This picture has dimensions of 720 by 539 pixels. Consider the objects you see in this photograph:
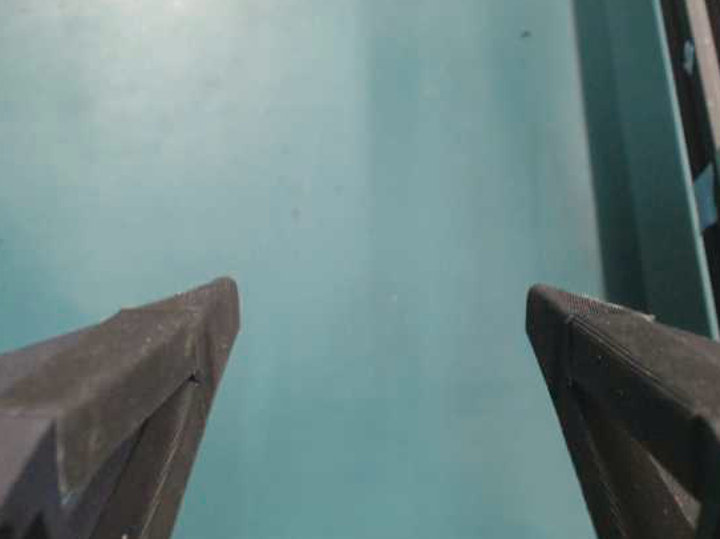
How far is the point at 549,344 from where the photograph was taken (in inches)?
5.79

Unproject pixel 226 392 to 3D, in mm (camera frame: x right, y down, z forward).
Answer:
(-40, 37, 253)

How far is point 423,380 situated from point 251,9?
16.3cm

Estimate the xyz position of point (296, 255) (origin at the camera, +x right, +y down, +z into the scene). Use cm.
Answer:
(-2.1, -0.5, 27.6)

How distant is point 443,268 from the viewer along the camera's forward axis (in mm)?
275

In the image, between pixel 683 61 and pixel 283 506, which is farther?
pixel 683 61

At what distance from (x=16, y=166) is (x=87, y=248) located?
43mm

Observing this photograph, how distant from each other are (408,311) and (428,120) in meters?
0.077

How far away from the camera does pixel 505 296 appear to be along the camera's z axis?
27.0 cm

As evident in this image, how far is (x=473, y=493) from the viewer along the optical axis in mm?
241

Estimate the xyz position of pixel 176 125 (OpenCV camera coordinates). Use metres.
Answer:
(-0.065, -0.051, 0.299)

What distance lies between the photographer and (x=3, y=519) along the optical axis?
0.259 feet

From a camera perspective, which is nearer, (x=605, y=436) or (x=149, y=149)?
(x=605, y=436)

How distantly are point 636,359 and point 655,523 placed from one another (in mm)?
22

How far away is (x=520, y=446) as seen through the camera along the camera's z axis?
9.74 inches

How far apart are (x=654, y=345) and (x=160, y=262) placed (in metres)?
0.186

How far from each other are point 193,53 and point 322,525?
0.588 feet

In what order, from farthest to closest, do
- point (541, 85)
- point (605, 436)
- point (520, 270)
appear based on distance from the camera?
point (541, 85) → point (520, 270) → point (605, 436)

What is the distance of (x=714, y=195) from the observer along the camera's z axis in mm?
254

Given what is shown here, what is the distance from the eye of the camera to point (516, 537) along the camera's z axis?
0.772ft

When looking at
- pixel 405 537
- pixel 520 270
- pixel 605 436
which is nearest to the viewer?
pixel 605 436

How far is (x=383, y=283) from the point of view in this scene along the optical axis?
272 mm

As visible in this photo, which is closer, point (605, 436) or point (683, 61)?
point (605, 436)
